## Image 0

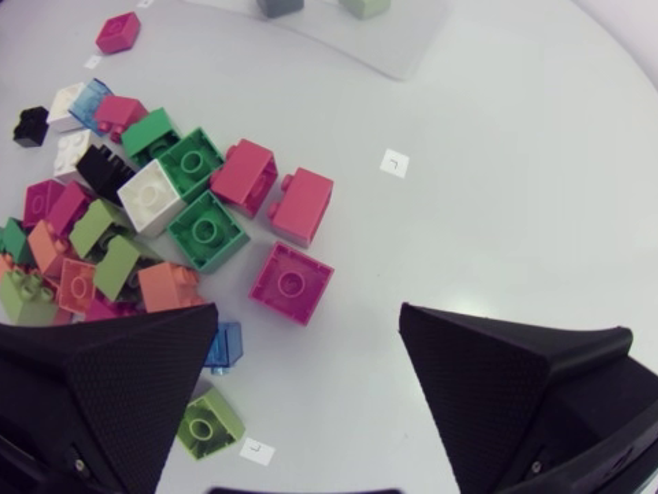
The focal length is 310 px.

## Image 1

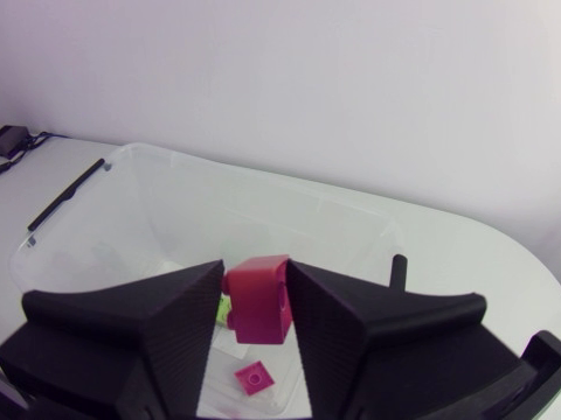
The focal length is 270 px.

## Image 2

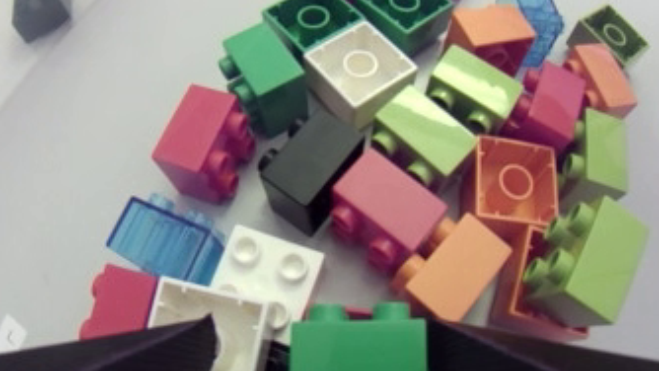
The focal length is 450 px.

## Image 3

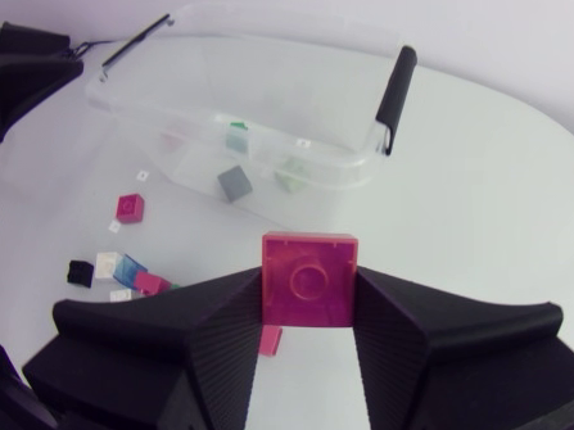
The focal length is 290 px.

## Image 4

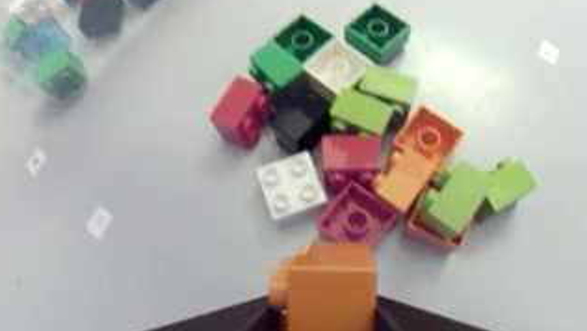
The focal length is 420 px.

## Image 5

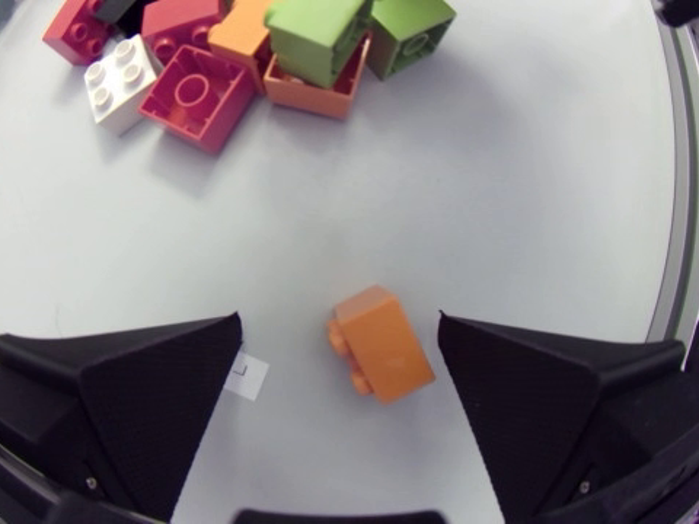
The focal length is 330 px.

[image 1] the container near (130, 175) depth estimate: 24.9 cm
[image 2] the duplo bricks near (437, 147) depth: 14.2 cm
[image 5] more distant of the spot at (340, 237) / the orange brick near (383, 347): the spot at (340, 237)
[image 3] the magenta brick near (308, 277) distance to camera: 9.4 cm
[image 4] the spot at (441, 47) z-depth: 27.5 cm
